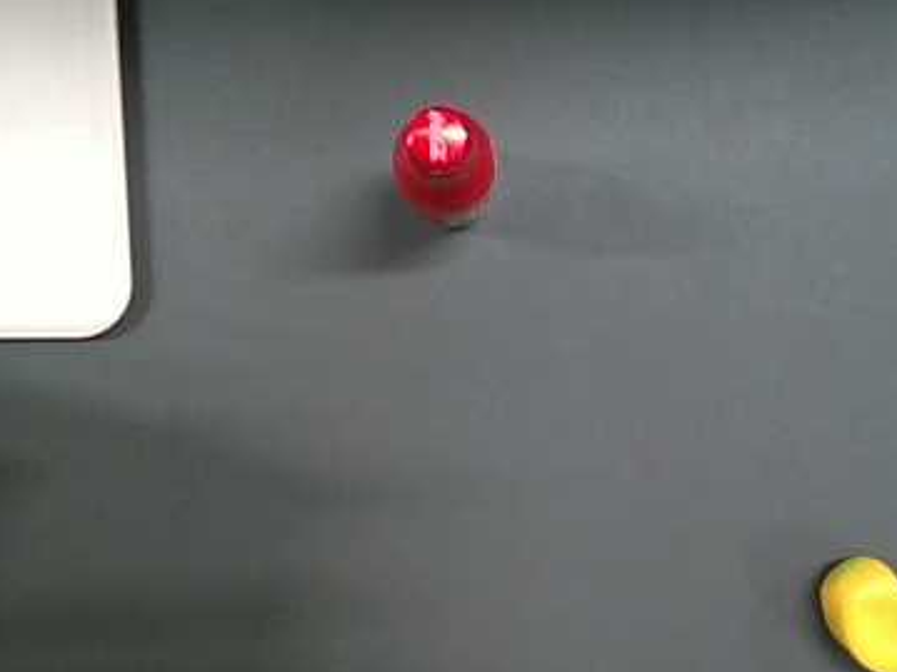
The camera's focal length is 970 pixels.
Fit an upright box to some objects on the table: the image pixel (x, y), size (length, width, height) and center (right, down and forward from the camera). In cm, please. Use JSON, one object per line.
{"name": "red bottle", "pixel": [443, 158], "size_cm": [4.5, 4.4, 17.1], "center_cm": [0.0, -8.1, 51.8]}

